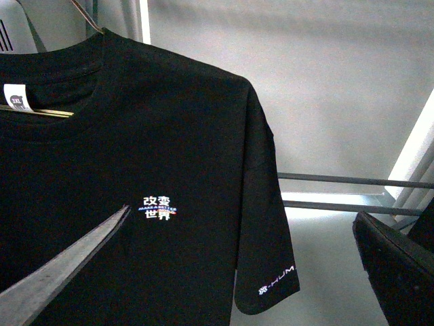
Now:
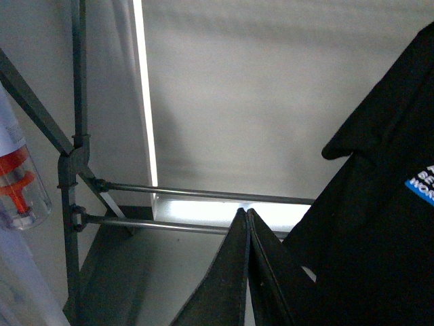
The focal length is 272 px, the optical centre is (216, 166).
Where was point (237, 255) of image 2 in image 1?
on the gripper
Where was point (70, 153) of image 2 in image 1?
hidden
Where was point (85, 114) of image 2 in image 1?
hidden
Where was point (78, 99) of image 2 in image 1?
hidden
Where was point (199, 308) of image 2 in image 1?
on the gripper
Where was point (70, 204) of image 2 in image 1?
hidden
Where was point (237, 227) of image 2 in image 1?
on the gripper
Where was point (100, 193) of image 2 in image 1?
hidden
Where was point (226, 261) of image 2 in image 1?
on the gripper
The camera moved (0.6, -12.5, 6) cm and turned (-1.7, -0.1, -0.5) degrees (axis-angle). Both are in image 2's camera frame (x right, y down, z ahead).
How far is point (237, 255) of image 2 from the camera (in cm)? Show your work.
In image 1: it moves with the camera, so can't triangulate
Depth by eye ≈ 7.3 cm
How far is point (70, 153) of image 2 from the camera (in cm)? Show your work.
In image 1: hidden, so can't triangulate
Depth by eye ≈ 81.3 cm
